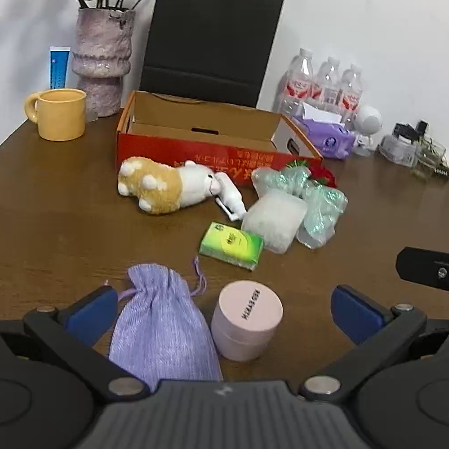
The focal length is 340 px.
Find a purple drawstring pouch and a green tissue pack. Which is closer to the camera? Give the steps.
Purple drawstring pouch: pixel (162, 334), depth: about 25.6 cm
Green tissue pack: pixel (237, 247), depth: about 38.1 cm
Depths: 25.6 < 38.1
Answer: purple drawstring pouch
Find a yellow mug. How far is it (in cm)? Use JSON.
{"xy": [57, 111], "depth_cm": 52.1}
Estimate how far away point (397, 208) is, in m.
0.620
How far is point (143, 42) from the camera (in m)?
0.699
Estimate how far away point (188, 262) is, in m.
0.371
